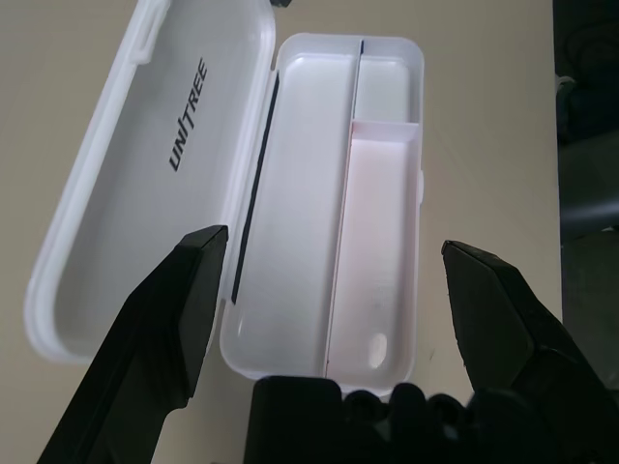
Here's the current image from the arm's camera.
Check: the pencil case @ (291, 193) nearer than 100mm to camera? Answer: No.
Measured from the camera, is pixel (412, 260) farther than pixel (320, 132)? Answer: No.
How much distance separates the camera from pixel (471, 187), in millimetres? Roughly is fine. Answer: Around 199mm.
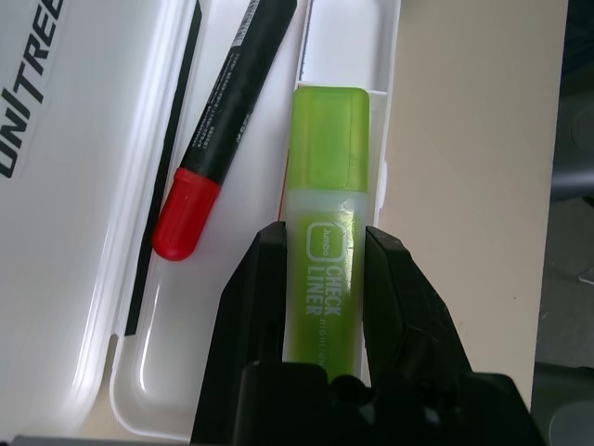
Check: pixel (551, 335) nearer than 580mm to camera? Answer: No.
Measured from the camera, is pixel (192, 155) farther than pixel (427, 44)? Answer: No.
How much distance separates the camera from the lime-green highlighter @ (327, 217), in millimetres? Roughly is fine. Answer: Around 107mm.
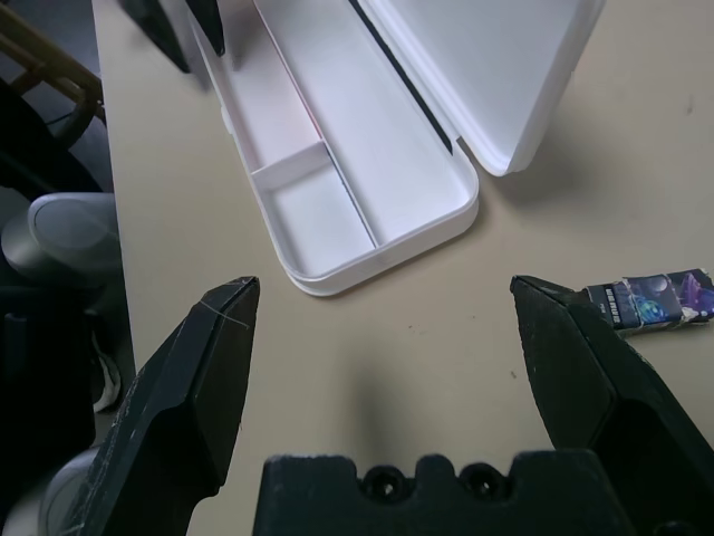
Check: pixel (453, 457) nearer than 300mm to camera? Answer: Yes.
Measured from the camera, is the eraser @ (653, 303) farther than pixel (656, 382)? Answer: Yes.
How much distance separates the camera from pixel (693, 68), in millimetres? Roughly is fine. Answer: Around 181mm.
